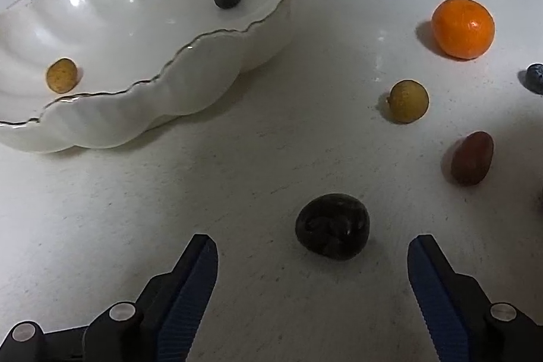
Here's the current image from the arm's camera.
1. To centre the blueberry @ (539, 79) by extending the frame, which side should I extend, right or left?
right
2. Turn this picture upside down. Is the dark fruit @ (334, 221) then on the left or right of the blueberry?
right
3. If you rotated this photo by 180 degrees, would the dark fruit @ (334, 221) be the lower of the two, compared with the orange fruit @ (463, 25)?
no
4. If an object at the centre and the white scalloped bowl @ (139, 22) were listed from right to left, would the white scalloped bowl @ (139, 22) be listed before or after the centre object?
after
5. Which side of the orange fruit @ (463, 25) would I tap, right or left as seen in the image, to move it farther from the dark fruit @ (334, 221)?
left
